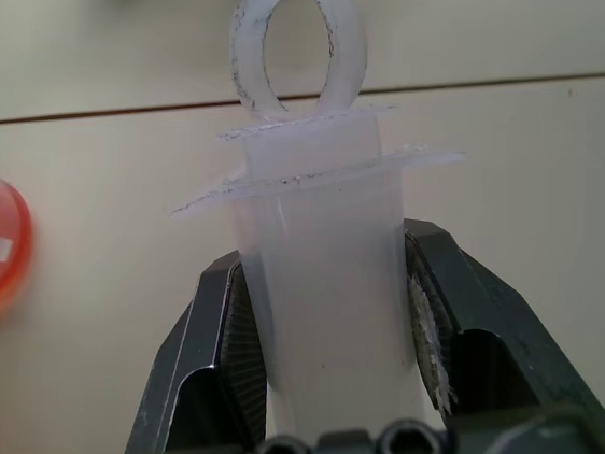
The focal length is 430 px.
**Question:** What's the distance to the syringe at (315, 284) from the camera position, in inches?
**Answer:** 3.1

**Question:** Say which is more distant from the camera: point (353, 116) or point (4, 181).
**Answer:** point (4, 181)

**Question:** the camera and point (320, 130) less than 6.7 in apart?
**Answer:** yes

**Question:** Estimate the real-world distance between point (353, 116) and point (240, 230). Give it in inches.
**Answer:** 1.1

